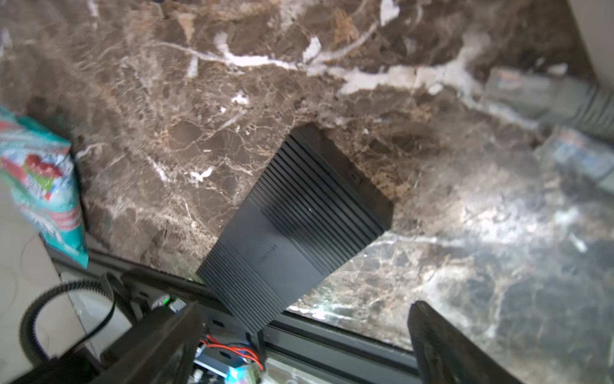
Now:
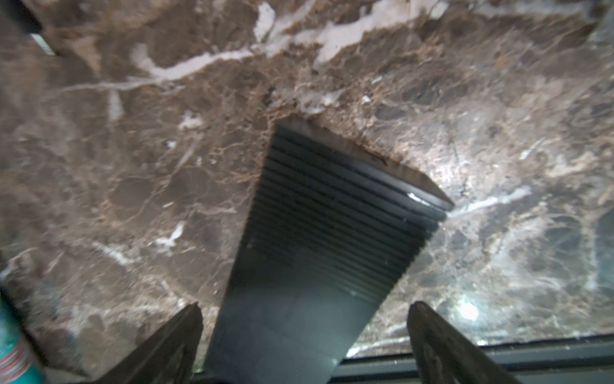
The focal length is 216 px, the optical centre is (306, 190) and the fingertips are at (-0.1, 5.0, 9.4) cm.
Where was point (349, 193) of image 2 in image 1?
[325, 192]
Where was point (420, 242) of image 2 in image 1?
[362, 244]
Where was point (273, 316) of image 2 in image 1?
[253, 255]
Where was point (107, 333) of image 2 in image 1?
[136, 225]
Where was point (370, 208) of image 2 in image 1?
[336, 208]
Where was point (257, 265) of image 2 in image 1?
[254, 217]
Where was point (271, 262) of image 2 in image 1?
[264, 219]
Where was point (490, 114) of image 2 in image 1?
[451, 177]
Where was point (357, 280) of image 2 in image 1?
[316, 253]
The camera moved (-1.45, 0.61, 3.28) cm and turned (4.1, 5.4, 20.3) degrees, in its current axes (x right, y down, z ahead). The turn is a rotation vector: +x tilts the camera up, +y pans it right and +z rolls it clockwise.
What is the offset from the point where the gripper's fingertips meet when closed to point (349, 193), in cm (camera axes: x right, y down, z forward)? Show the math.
Same point in image 1: (325, 192)
Lens distortion: small
With the camera's turn undone = (325, 192) rotated by (-4.1, -5.4, -20.3) degrees = (307, 204)
Parallax in x = 307 − 349 = -42 px
Pixels from centre = 307 − 306 = 1 px
Depth = (focal length × move right − pixels from centre × move ahead) / parallax = (216 × (-1.45) − 1 × 3.28) / (-42) = (-313.2 − 3.28) / (-42) = -316.48 / (-42) = 7.5 cm
Right of the camera = (x − centre x) × depth / focal length = (349 − 306) × 7.5 / 216 = 1.5 cm
Down from the camera = (y − centre y) × depth / focal length = (193 − 190) × 7.5 / 216 = 0.1 cm
Offset = (right, down, depth) − fingertips = (1.5, 0.1, 7.5) − (-0.1, 5.0, 9.4) = (1.6, -4.9, -1.9) cm
If I closed now, would that point be between the fingertips? no
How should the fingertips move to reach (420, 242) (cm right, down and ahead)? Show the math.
Same point in image 1: (362, 244)
Lens distortion: small
With the camera's turn undone = (362, 244) rotated by (-4.1, -5.4, -20.3) degrees = (360, 240)
Parallax in x = 360 − 420 = -60 px
Pixels from centre = 360 − 306 = 54 px
Depth = (focal length × move right − pixels from centre × move ahead) / parallax = (216 × (-1.45) − 54 × 3.28) / (-60) = (-313.2 − 177.12) / (-60) = -490.32 / (-60) = 8.2 cm
Right of the camera ≈ 4.3 cm
Down from the camera ≈ 1.8 cm
Offset = (right, down, depth) − fingertips = (4.3, 1.8, 8.2) − (-0.1, 5.0, 9.4) = (4.4, -3.2, -1.2) cm
If I closed now, would that point be between the fingertips? no
